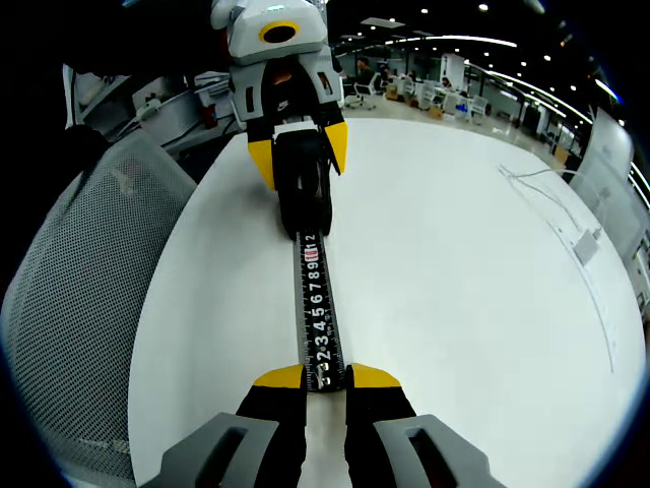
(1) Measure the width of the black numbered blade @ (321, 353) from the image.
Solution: Roughly 2.4 cm.
